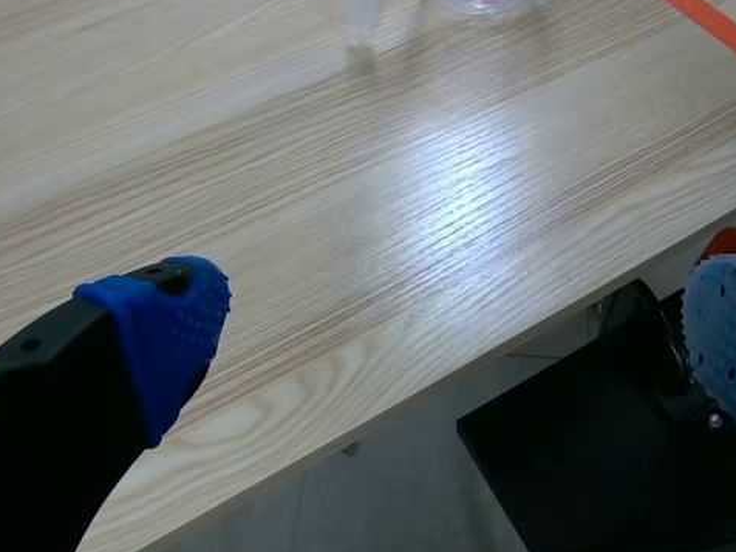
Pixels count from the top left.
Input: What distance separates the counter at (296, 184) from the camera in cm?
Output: roughly 32.9 centimeters
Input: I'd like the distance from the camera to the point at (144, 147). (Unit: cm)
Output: roughly 35.7 centimeters
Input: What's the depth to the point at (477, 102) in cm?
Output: roughly 34.4 centimeters
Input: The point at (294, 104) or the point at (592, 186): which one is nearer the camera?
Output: the point at (592, 186)
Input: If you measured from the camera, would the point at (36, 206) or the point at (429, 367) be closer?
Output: the point at (429, 367)
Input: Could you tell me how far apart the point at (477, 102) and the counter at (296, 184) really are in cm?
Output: roughly 11.4 centimeters
